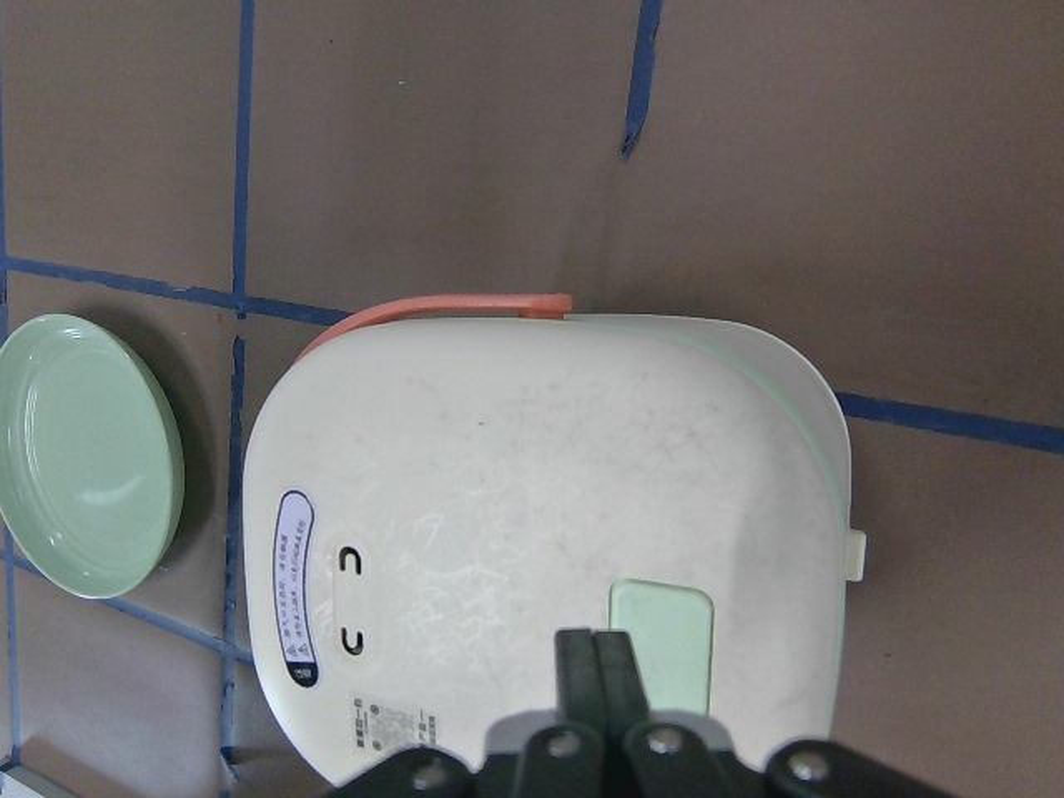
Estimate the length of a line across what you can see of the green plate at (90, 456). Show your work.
Physical span ≈ 20.0 cm
Edges: (91, 323), (91, 597)
Span in pixels = 597 - 323 = 274 px
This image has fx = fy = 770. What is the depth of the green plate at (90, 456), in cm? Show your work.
Distance = focal length * physical span / span in pixels = 770 * 20.0 / 274 = 56.2 cm
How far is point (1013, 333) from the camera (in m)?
0.308
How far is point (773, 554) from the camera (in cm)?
18.3
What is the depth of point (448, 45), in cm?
39.5
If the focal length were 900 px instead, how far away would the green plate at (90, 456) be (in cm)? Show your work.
Distance = focal length * physical span / span in pixels = 900 * 20.0 / 274 = 65.7 cm
